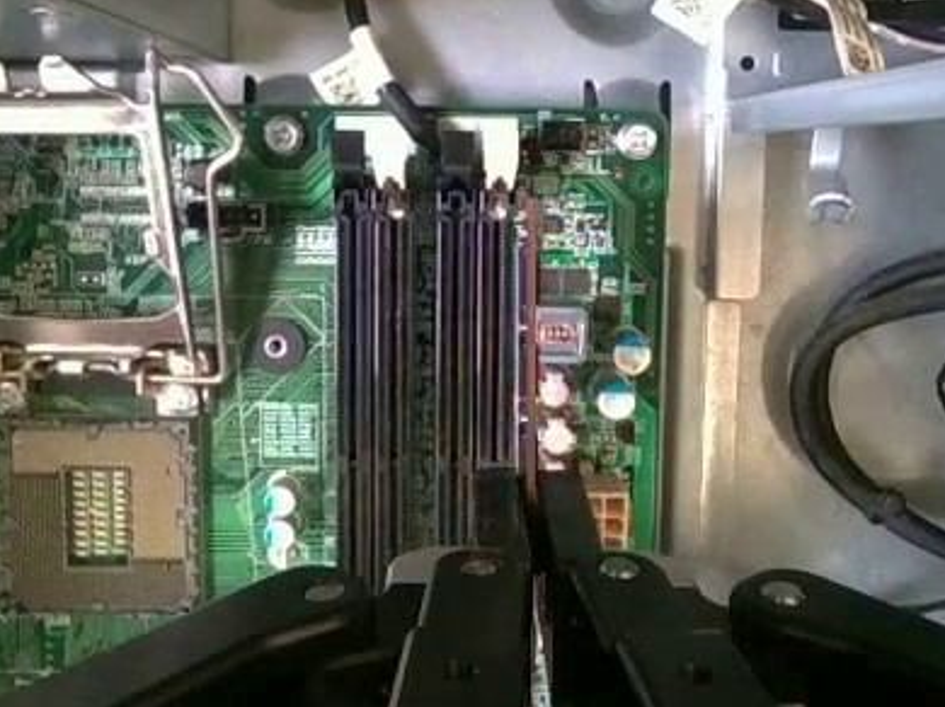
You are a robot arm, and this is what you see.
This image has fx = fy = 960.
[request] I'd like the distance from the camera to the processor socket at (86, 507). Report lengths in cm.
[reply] 20.0 cm
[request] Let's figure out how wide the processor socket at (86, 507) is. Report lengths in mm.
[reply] 40 mm
